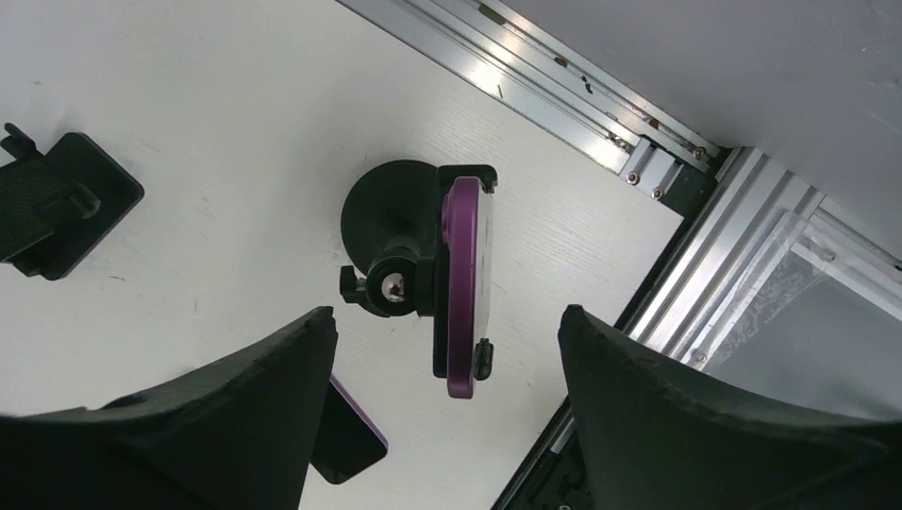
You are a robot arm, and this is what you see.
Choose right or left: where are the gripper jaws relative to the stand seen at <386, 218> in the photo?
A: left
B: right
B
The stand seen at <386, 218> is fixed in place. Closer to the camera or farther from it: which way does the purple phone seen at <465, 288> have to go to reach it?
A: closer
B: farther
B
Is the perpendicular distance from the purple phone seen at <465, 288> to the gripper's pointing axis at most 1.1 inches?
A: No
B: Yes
B
